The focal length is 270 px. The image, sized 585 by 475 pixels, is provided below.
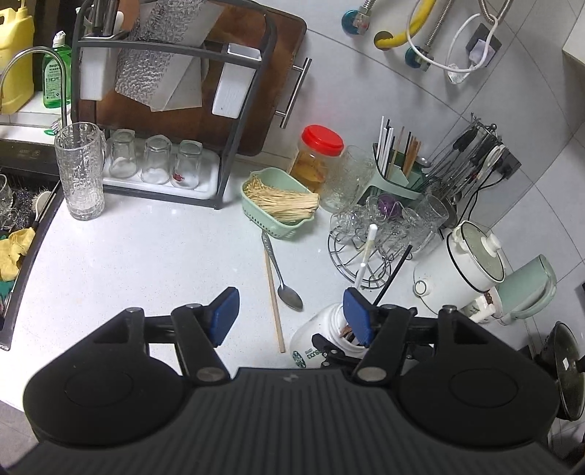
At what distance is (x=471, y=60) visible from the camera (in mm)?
439

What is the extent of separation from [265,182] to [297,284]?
22.2 cm

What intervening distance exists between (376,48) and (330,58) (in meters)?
0.102

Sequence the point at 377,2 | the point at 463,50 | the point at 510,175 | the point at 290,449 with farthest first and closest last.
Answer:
the point at 510,175 → the point at 463,50 → the point at 377,2 → the point at 290,449

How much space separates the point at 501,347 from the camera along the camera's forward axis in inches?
2.30

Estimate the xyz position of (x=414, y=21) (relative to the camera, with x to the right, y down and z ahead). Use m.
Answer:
(0.224, -0.383, 0.355)

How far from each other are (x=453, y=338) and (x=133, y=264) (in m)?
0.434

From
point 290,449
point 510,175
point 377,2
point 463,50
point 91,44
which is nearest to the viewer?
point 290,449

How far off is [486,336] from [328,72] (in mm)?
555

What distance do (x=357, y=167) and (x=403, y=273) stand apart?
28.1 centimetres

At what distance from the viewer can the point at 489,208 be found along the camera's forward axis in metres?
0.897

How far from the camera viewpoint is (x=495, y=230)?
981 mm

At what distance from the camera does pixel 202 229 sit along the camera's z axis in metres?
0.481

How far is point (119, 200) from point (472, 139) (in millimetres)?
818

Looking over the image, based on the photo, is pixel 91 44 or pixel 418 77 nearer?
pixel 91 44

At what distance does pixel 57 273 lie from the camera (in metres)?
0.306

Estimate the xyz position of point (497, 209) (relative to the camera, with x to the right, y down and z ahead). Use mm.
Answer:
(859, -85, 905)

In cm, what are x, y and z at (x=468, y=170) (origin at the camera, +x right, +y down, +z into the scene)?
(46.5, -15.8, 60.0)

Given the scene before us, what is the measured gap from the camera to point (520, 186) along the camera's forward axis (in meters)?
0.807

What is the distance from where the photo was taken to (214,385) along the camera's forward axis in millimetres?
56

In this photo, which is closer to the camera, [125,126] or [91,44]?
[91,44]

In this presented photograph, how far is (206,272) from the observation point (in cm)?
43.0

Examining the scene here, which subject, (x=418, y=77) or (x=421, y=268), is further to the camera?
(x=421, y=268)
